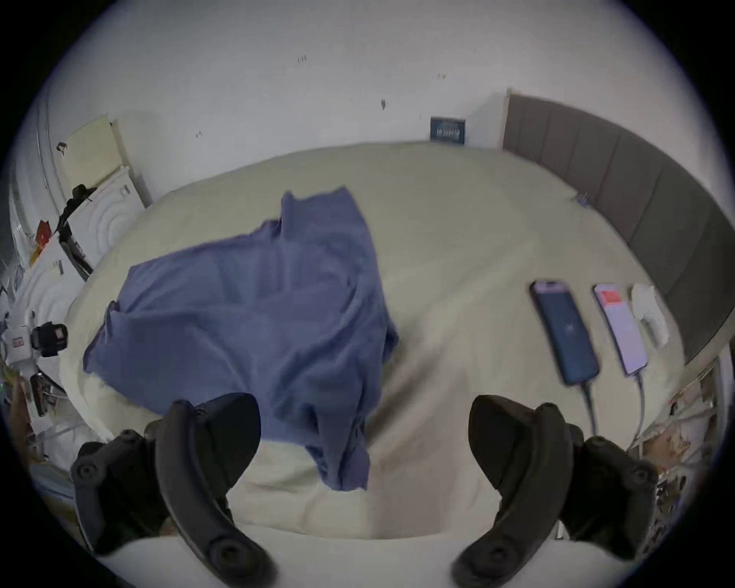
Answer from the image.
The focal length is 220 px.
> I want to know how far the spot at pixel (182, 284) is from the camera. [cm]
Depth: 30.8 cm.
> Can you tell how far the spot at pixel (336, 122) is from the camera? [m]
Roughly 0.794 m.
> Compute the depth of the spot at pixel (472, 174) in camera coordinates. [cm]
Around 48.1 cm.
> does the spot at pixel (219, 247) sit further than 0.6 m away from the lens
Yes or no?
No
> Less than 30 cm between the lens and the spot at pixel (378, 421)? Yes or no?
Yes
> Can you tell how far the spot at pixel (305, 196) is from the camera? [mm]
The spot at pixel (305, 196) sits about 443 mm away.
